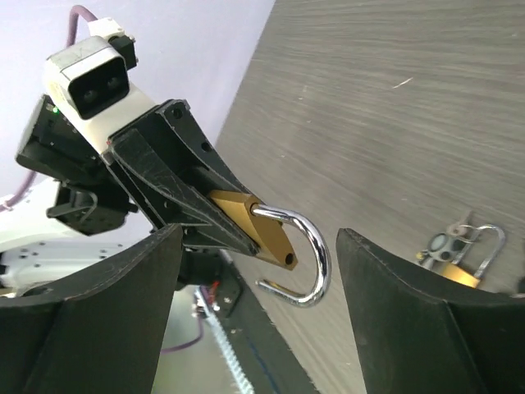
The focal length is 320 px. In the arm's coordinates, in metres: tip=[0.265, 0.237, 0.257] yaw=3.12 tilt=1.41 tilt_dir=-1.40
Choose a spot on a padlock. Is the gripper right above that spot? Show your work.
Padlock: at (453, 271)
Where the gripper would land: (307, 248)
Error right in the image ≈ -0.002 m
Error up in the image ≈ 0.015 m, ignoring height (the point only appears below the landing spot because of the viewpoint)
Image right, in the arm's axes = (cos(yaw), sin(yaw)) = (cos(3.12), sin(3.12)) = (-1.000, 0.022)
Image up, in the arm's axes = (-sin(yaw), cos(yaw)) = (-0.022, -1.000)
Move = error right · image right + error up · image up = -0.002 · (-1.000, 0.022) + 0.015 · (-0.022, -1.000) = (0.002, -0.015) m
Target = tip + move = (0.265, 0.237) + (0.002, -0.015) = (0.267, 0.222) m
Length of the move = √(0.002² + (-0.015)²) = 0.015 m
Lined up (within 0.02 m)? 0.015 < 0.02, so yes
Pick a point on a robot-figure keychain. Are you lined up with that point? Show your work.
Robot-figure keychain: at (449, 246)
Where the gripper would land: (307, 248)
Error right in the image ≈ 0.003 m
Error up in the image ≈ 0.035 m
Image right, in the arm's axes = (cos(yaw), sin(yaw)) = (cos(3.12), sin(3.12)) = (-1.000, 0.022)
Image up, in the arm's axes = (-sin(yaw), cos(yaw)) = (-0.022, -1.000)
Move = error right · image right + error up · image up = 0.003 · (-1.000, 0.022) + 0.035 · (-0.022, -1.000) = (-0.004, -0.035) m
Target = tip + move = (0.265, 0.237) + (-0.004, -0.035) = (0.261, 0.202) m
Length of the move = √((-0.004)² + (-0.035)²) = 0.035 m
Lined up (within 0.02 m)? 0.035 ≥ 0.02, so no
